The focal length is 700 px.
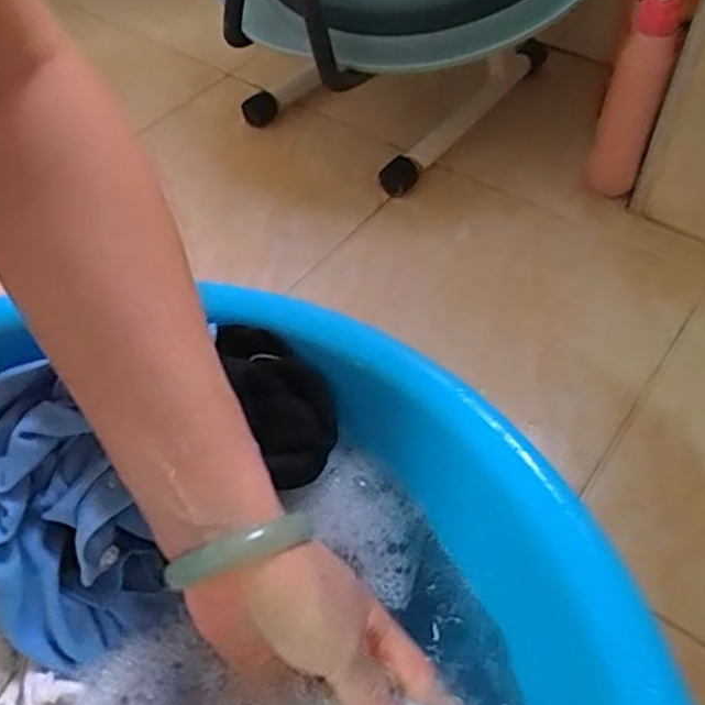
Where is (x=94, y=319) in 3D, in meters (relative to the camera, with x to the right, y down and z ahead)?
(-0.103, -0.013, 0.279)

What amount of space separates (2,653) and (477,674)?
22.8 centimetres

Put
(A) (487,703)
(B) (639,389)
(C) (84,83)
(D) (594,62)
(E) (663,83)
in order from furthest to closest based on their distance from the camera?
(D) (594,62), (E) (663,83), (B) (639,389), (A) (487,703), (C) (84,83)

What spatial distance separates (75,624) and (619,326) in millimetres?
451

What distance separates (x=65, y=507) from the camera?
1.058 feet

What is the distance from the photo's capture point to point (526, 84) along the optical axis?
0.829m

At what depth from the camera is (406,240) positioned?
667 millimetres

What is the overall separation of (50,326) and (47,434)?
2.10 inches

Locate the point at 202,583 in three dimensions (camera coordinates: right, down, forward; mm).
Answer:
(-63, 97, 299)

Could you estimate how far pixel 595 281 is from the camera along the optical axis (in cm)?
60.3

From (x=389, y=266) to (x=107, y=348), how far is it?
1.301 feet

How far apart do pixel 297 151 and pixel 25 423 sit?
50.8cm

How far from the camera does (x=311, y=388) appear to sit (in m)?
0.370

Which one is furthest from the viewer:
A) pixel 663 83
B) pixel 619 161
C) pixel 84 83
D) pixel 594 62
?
pixel 594 62

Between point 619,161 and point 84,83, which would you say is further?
point 619,161

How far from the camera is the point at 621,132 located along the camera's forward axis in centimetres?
66.0

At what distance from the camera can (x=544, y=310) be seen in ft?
1.949

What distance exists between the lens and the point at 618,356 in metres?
0.553

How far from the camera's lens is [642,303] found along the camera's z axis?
0.589 metres

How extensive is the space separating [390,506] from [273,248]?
0.333 metres

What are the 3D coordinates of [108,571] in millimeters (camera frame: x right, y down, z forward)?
(-115, 103, 337)

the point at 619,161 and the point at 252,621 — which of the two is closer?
the point at 252,621

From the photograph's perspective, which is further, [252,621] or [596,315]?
[596,315]
